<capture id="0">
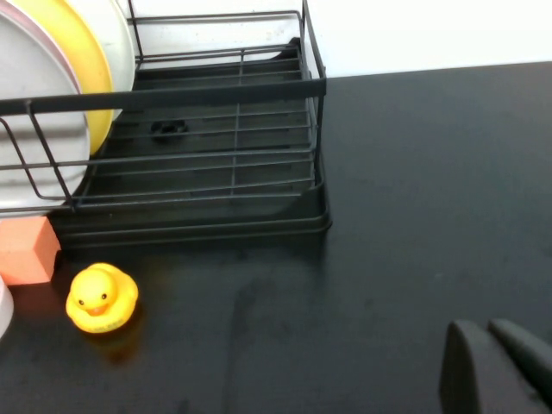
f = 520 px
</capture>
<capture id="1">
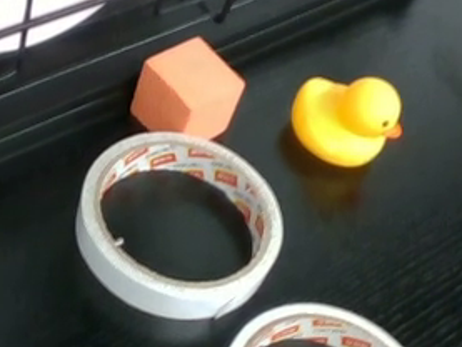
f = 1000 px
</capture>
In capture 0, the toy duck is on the left.
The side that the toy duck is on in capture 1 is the right.
